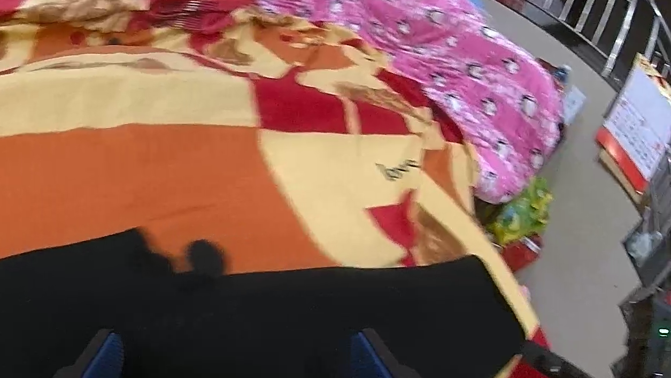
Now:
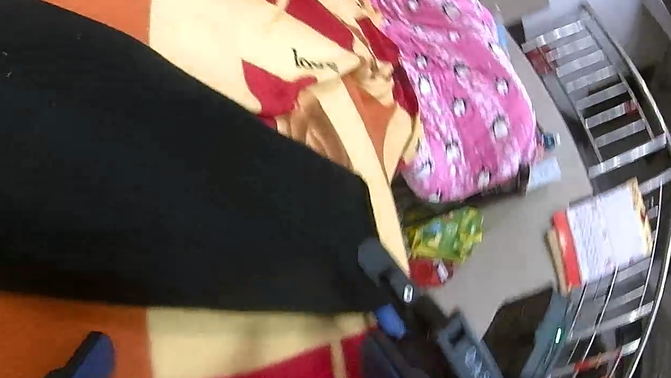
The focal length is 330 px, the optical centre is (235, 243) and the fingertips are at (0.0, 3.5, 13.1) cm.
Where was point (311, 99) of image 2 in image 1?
[417, 209]
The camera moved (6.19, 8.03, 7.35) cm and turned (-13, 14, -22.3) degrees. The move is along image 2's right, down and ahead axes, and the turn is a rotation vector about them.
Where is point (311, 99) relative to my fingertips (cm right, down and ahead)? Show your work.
Match in image 1: (417, 209)
Lens distortion: too large to triangulate
Depth by eye ≈ 27.2 cm
Right of the camera ≈ 6.9 cm
Down from the camera ≈ -13.0 cm
Offset = (right, down, depth) - fingertips = (6.9, -13.0, 27.2) - (0.0, 3.5, 13.1) = (6.9, -16.5, 14.1) cm
Between the fingers? no
